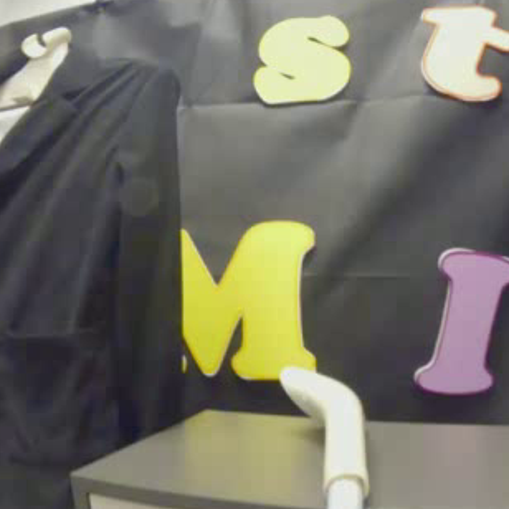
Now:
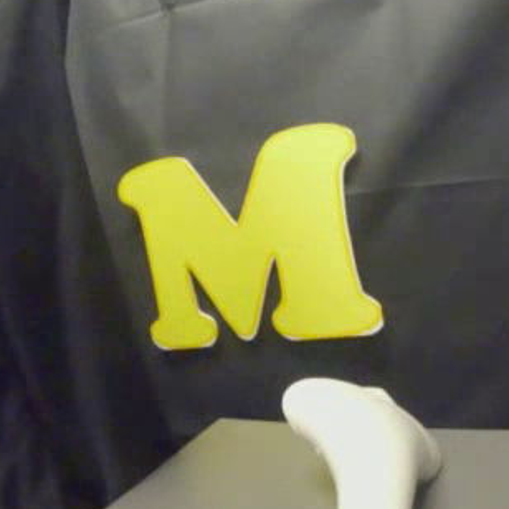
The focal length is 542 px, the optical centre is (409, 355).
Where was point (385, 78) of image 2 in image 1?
[342, 194]
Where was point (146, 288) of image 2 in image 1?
[137, 324]
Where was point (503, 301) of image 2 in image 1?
[401, 365]
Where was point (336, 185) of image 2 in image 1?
[295, 268]
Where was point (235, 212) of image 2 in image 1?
[217, 277]
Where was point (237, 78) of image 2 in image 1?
[234, 176]
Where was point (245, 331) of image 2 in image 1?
[209, 368]
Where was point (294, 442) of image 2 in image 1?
[285, 420]
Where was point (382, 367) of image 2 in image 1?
hidden
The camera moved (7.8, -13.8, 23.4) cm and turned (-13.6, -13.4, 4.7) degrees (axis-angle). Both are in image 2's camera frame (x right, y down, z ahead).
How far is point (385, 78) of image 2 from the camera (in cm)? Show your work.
Match in image 1: (342, 194)
Lens distortion: too large to triangulate
Depth: about 58.8 cm
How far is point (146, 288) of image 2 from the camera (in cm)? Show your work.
Match in image 1: (137, 324)
Lens distortion: too large to triangulate
Depth: about 69.1 cm
